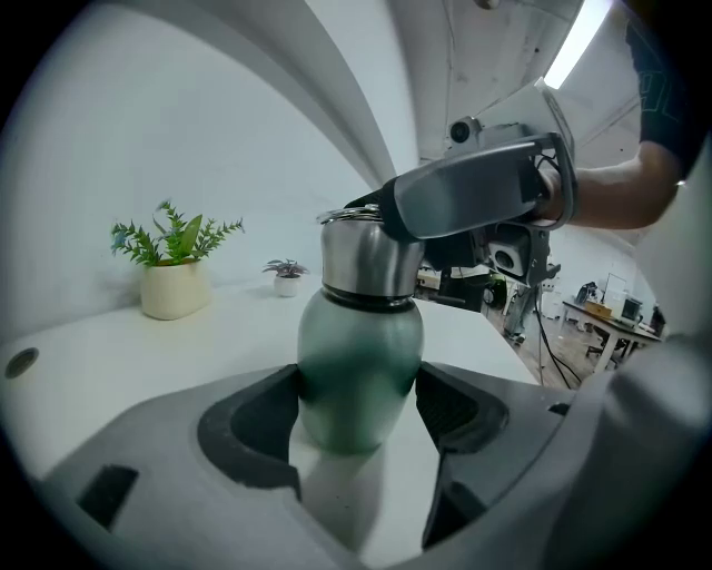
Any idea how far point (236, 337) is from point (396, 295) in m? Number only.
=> 0.214
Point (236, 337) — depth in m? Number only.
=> 0.181
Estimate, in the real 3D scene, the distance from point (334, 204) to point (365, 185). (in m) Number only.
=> 0.456
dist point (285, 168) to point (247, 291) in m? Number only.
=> 0.392
